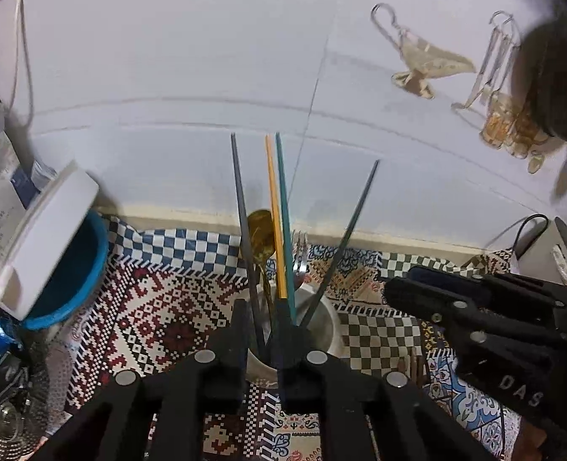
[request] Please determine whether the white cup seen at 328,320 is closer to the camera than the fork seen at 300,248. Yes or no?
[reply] yes
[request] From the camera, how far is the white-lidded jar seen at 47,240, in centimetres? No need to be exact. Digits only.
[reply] 14
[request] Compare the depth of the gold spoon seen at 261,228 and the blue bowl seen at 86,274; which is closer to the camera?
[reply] gold spoon
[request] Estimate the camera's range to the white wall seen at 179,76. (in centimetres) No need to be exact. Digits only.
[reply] 20
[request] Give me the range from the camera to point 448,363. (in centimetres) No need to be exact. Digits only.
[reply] 29
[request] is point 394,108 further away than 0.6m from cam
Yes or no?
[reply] no
